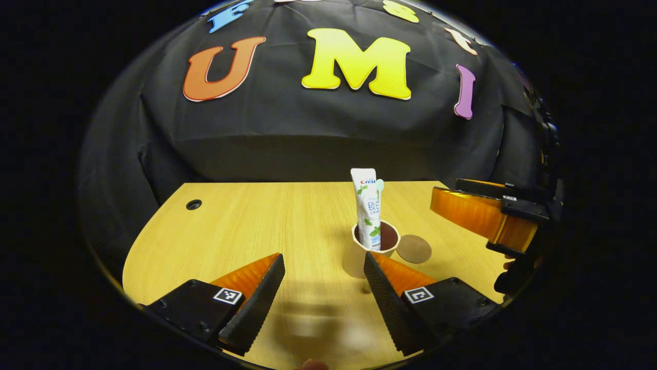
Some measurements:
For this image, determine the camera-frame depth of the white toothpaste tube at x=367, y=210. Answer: roughly 21.5 cm
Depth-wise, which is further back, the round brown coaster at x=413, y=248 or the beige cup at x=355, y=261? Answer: the round brown coaster
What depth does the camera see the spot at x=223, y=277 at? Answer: roughly 8.3 cm
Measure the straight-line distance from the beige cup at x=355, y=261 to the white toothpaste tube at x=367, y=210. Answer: roughly 10.2 cm
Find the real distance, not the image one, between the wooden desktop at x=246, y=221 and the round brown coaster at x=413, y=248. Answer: roughly 41.5 cm
